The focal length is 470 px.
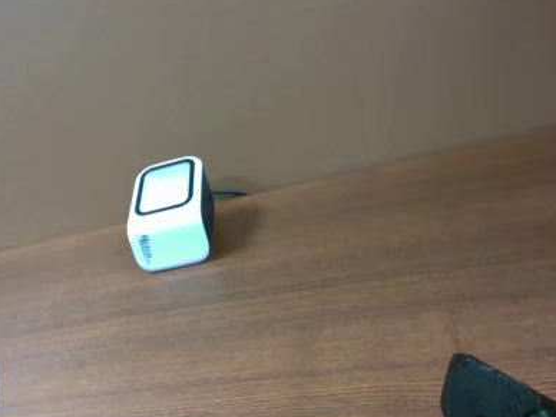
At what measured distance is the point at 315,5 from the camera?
0.53m

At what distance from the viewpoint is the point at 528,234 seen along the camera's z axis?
0.42 metres

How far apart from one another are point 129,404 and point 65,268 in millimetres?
298

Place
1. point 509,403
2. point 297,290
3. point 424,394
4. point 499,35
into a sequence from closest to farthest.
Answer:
point 509,403, point 424,394, point 297,290, point 499,35

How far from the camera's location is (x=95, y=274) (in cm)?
55.2

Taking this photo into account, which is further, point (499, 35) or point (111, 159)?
point (111, 159)

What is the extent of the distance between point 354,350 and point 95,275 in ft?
1.13

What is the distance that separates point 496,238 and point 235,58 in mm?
341

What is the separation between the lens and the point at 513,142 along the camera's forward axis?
0.58 meters

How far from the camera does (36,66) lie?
1.845 feet

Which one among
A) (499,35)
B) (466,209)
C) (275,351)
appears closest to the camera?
(275,351)

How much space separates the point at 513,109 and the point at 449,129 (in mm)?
73

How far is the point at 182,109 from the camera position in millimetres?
587

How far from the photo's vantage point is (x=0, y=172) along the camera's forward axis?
24.99 inches

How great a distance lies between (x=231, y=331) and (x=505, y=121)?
419 millimetres

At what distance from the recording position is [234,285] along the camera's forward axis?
1.503 ft

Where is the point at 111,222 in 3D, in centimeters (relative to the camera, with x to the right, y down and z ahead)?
(-24.9, 2.1, 66.9)

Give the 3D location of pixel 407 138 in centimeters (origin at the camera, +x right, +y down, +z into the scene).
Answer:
(15.8, -8.7, 60.1)

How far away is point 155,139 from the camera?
60.7 centimetres

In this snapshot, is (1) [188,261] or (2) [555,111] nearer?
(1) [188,261]

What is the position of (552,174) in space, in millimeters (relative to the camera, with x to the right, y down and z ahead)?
(269, -34, 495)

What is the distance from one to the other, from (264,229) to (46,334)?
26.2cm

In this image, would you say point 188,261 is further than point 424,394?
Yes
